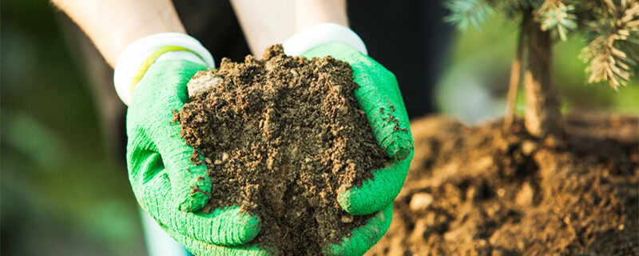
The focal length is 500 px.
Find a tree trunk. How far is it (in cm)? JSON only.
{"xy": [539, 83], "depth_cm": 60.8}
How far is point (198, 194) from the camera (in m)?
0.39
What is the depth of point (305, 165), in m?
0.40
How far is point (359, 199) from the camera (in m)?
0.39
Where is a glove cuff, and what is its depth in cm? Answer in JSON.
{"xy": [152, 54], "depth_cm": 49.2}
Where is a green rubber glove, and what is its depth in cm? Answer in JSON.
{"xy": [382, 124], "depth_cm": 42.5}
